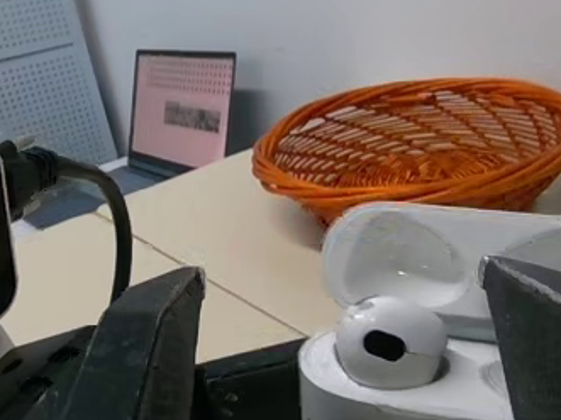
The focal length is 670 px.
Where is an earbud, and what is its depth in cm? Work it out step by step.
Position in the image: (392, 339)
Edges: (336, 342), (446, 342)
Apparent span = 446 - 336 = 110 px
True span ≈ 1.8 cm
Depth = focal length * true span / apparent span = 670 * 1.8 / 110 = 11.0 cm
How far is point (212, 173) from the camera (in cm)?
71.8
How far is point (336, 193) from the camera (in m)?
0.466
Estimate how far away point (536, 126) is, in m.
0.588
